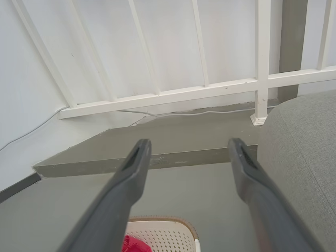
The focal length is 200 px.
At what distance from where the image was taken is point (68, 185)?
85.3 centimetres

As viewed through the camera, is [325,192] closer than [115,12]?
Yes

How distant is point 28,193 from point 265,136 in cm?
97.1

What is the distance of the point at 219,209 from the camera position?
57.3 centimetres

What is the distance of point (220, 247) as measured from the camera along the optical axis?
0.485 m

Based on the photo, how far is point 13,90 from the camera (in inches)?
30.40

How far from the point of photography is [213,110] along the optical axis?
947 millimetres

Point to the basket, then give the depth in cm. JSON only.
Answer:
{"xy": [166, 234], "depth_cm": 46.3}

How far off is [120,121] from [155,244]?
69.1 cm

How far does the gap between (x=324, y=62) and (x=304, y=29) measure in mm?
205

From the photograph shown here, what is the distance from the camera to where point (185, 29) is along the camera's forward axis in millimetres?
849

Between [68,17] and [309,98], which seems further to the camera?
[68,17]

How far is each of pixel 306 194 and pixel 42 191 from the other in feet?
3.158

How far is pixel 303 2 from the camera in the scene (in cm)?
68.5

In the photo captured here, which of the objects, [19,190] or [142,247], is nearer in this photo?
[142,247]

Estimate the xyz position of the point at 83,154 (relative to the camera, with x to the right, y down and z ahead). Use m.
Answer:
(-0.369, 0.126, 0.887)

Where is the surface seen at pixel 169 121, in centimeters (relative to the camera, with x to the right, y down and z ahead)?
(1.1, -2.1, 95.5)

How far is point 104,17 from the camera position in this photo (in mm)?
860
